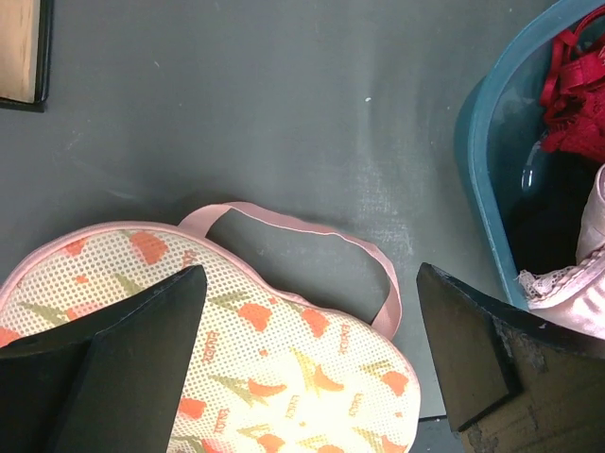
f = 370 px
- In the direction the gripper is pointing, would moving 40 mm take the fingertips beyond the strap at (314, 228)? (yes/no)
- No.
- Should the robot shift its gripper right or left to close the space between the gripper and the bag at (283, 377)?
- Left.
- To land on the strap at (314, 228), should the bag at (283, 377) move up or down on screen?
- Up.
